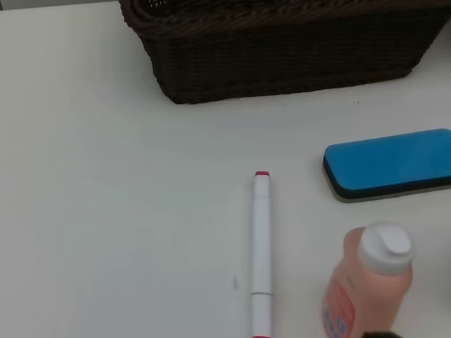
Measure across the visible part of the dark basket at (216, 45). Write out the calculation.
Real size ≈ 24.9 cm
Edges: (143, 46), (429, 46)
Size in pixels = 429 - 143 = 286 px
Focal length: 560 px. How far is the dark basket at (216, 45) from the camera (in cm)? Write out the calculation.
Distance from the camera = focal length * real size / size in pixels = 560 * 24.9 / 286 = 48.8 cm
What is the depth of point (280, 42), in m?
0.467
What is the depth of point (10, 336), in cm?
39.4
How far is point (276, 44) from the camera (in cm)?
46.9
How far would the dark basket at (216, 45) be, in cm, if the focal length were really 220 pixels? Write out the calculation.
Distance from the camera = focal length * real size / size in pixels = 220 * 24.9 / 286 = 19.2 cm
